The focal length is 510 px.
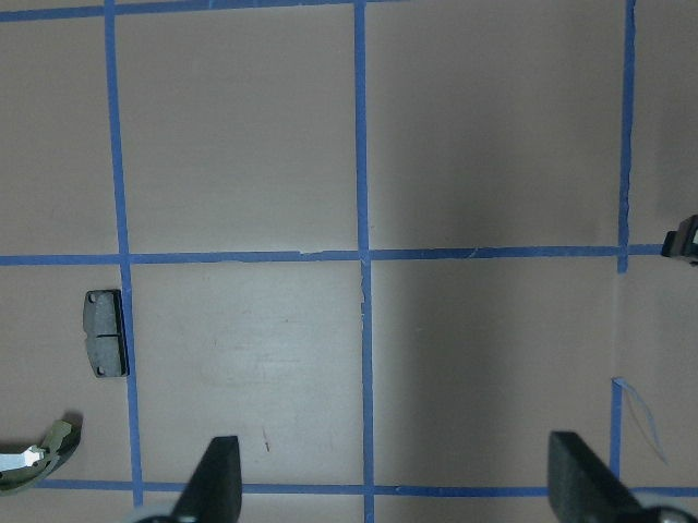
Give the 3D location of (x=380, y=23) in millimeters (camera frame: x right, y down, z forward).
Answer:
(26, -222, 468)

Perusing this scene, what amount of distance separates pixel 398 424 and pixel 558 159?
0.30 metres

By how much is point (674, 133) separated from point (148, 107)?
0.49 meters

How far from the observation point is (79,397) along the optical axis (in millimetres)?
521

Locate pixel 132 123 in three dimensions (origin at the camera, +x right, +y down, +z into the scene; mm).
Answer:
(-213, -136, 491)

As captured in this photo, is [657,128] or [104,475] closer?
[657,128]

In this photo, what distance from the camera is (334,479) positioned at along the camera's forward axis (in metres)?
0.51

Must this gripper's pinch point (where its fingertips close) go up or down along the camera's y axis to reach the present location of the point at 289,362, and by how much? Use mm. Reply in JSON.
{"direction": "down", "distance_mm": 41}

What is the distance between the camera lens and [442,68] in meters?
0.47

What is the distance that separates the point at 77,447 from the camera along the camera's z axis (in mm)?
526

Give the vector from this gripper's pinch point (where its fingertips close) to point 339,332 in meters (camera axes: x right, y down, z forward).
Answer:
(-0.024, 0.011, 0.338)

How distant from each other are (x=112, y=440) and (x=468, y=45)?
52.7 centimetres

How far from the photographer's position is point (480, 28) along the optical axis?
1.518 feet

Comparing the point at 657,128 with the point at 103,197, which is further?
the point at 103,197

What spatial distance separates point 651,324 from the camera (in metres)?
0.48

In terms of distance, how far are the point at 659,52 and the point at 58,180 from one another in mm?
581

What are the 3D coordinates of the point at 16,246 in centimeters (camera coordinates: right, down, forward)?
(-33.9, -1.7, 51.1)

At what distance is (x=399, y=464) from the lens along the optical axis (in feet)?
1.66

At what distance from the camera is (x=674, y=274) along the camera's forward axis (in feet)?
1.55

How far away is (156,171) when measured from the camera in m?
0.49

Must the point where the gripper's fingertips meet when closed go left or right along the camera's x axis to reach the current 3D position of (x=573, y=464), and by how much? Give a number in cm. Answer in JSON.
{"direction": "right", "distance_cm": 4.4}

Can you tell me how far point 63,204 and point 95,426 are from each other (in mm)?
230

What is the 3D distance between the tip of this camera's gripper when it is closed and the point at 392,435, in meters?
0.36

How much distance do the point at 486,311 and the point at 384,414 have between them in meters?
0.14

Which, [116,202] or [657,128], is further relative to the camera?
[116,202]
